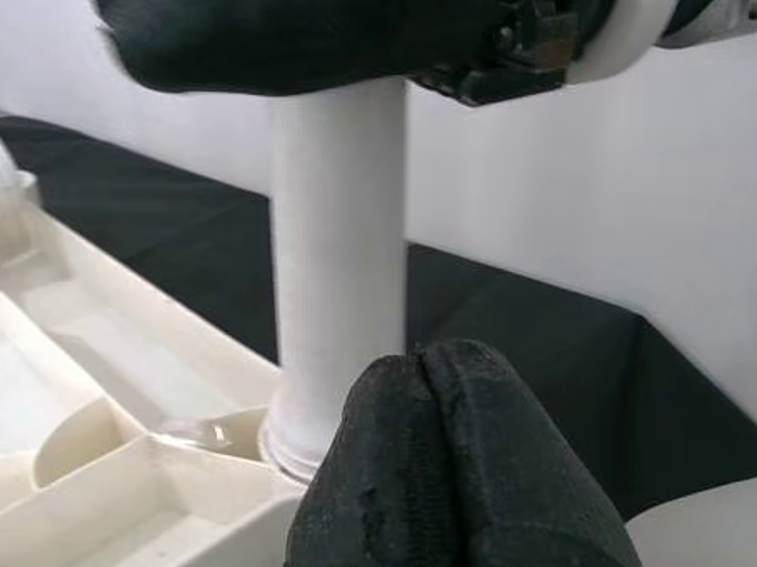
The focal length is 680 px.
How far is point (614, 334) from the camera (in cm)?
35.7
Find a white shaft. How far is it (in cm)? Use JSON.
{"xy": [339, 140], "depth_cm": 16.5}
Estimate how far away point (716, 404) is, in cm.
35.0
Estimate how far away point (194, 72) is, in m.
0.112
